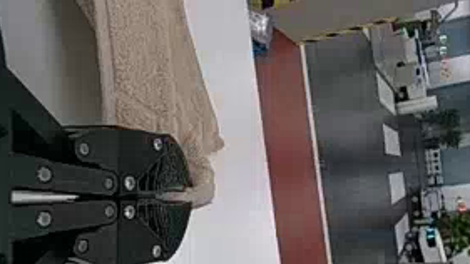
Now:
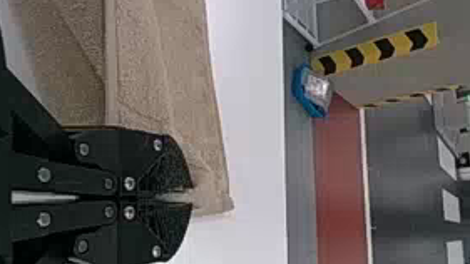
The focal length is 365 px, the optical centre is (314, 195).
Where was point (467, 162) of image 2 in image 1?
[405, 96]
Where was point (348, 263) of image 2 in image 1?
[301, 200]
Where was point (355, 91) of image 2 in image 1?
[295, 26]
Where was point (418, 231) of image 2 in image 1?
[363, 165]
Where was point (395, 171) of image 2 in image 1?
[338, 108]
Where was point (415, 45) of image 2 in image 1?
out of view
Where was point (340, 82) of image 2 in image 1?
[279, 17]
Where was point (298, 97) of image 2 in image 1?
hidden
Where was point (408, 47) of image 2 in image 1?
out of view
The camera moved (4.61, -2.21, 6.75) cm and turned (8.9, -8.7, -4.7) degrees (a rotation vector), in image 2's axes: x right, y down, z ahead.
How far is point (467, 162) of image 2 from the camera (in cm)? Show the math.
Match in image 1: (405, 96)
Lens distortion: small
Corrected for the turn = (405, 96) rotated by (-8.9, 8.7, 4.7) degrees = (469, 162)
Parallax in x = 469 - 467 = 2 px, too small to triangulate
Depth by eye ≈ 884.4 cm
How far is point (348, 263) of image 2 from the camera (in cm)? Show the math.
Match in image 1: (301, 200)
Lens distortion: small
Corrected for the turn = (301, 200) rotated by (-8.9, 8.7, 4.7) degrees = (354, 259)
Parallax in x = 354 - 348 = 6 px, too small to triangulate
Depth by eye ≈ 270.9 cm
